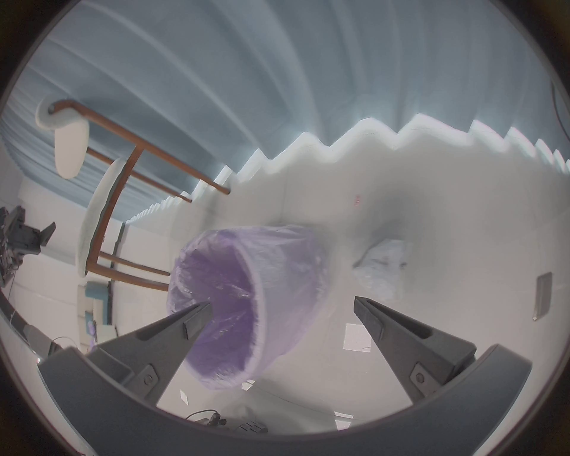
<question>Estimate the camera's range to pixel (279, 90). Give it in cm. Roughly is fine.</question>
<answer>about 35 cm</answer>
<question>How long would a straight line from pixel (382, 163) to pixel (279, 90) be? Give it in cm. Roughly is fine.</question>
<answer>about 36 cm</answer>
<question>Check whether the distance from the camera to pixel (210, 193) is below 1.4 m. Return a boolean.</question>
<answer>true</answer>
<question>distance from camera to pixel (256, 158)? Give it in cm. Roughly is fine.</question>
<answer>about 62 cm</answer>
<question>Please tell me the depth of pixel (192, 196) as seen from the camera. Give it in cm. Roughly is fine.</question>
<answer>about 81 cm</answer>
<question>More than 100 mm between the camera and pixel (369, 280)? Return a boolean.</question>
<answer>true</answer>
